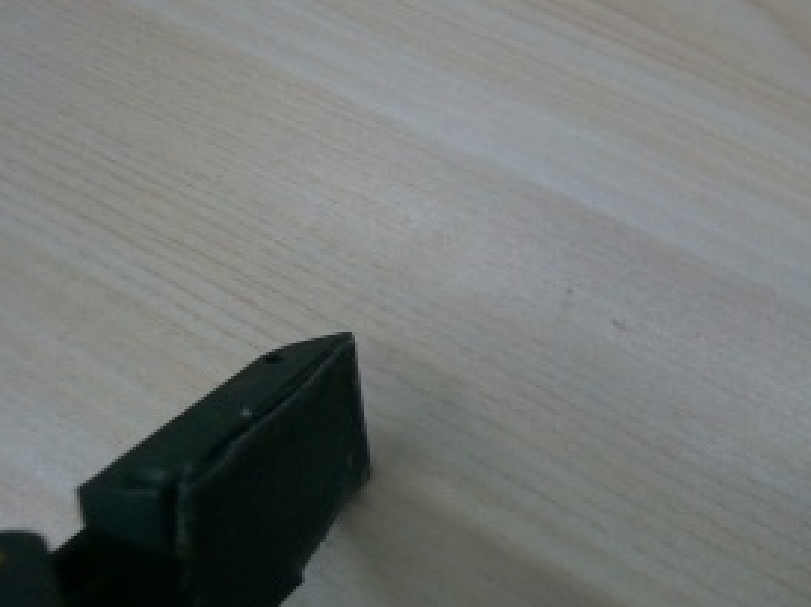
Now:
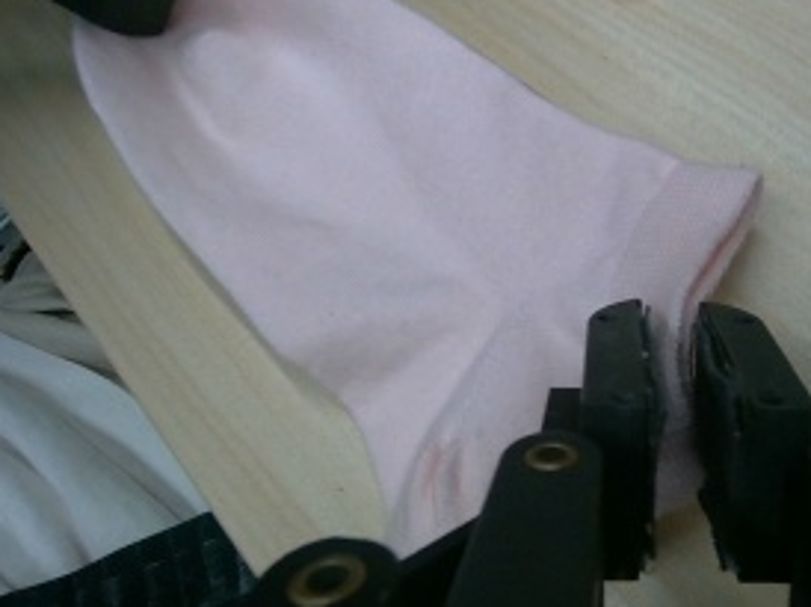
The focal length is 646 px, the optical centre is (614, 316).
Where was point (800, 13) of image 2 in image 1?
out of view
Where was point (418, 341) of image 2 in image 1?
out of view
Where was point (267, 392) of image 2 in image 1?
out of view
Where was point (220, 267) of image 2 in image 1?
out of view
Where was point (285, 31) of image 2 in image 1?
out of view
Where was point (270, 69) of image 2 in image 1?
out of view
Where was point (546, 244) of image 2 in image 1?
out of view
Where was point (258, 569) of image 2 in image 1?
out of view
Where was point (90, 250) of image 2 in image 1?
out of view
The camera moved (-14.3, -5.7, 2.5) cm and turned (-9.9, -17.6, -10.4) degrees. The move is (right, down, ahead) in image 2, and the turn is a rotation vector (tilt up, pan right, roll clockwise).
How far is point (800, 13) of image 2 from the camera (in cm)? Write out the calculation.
In image 1: out of view, so can't triangulate
Depth by eye ≈ 14.0 cm
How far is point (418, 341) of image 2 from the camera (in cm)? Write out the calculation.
In image 1: out of view, so can't triangulate
Depth by eye ≈ 11.7 cm
